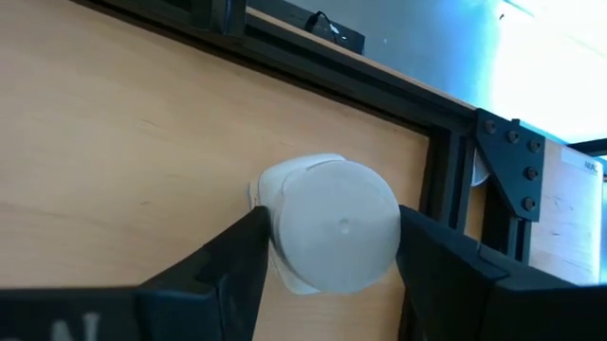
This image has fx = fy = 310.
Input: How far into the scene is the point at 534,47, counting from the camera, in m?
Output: 1.504m
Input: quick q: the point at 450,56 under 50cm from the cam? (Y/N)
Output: Y
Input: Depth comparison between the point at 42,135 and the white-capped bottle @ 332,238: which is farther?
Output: the point at 42,135
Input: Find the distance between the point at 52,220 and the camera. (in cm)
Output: 13.8cm
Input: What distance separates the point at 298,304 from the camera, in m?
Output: 0.169m
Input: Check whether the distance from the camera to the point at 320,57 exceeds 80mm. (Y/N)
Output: Y
